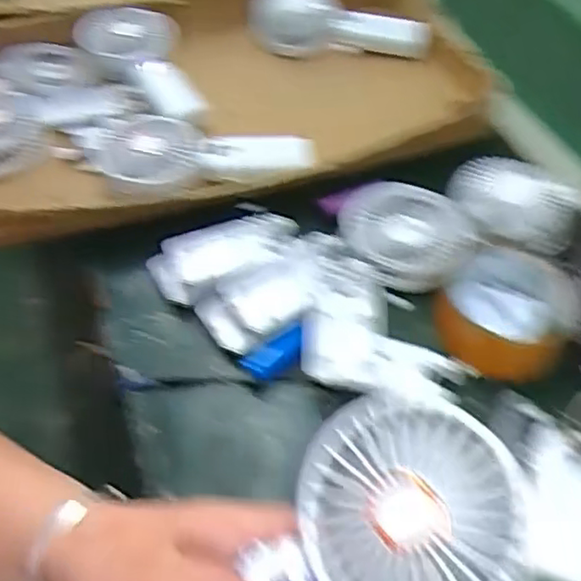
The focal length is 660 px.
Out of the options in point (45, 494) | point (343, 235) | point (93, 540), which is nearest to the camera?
point (93, 540)

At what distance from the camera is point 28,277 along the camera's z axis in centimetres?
150.1

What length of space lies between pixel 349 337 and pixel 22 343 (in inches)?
49.01

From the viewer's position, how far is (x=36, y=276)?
1.49 metres

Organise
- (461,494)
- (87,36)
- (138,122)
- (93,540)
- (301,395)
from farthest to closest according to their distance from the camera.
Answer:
(87,36), (138,122), (301,395), (93,540), (461,494)

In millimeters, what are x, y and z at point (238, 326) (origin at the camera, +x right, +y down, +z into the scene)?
(-38, 25, 484)

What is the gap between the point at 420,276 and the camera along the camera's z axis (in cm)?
49.1

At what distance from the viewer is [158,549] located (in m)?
0.29

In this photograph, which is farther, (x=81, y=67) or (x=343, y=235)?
(x=81, y=67)

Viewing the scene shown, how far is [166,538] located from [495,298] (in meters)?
0.31

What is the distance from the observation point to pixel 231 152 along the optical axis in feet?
1.84

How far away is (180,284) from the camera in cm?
50.4

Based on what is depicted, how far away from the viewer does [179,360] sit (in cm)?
48.5

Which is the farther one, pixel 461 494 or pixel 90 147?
pixel 90 147

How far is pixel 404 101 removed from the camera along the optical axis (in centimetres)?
71.1

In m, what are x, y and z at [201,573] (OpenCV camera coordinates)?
(-0.036, 0.115, 0.279)

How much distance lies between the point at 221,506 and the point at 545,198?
360 millimetres

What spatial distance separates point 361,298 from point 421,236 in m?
0.08

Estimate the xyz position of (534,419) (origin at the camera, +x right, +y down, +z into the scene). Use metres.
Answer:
(0.164, 0.086, 0.449)

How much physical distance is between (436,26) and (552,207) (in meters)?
0.29

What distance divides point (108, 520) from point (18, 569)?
7.0 centimetres

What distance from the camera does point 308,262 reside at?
49.5 cm
